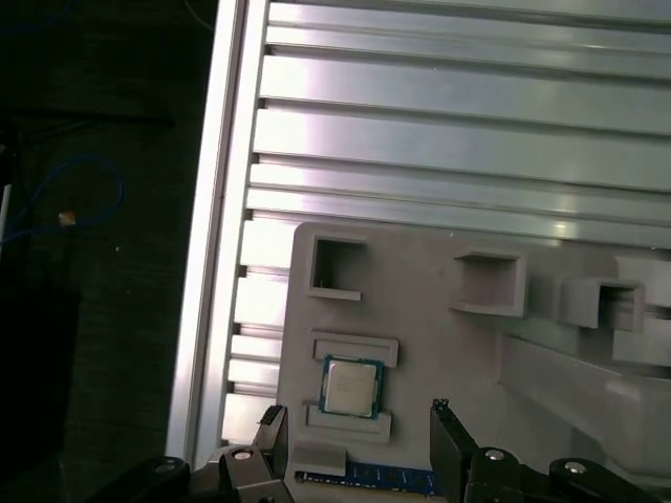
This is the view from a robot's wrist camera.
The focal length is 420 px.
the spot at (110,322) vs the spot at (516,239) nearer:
the spot at (516,239)
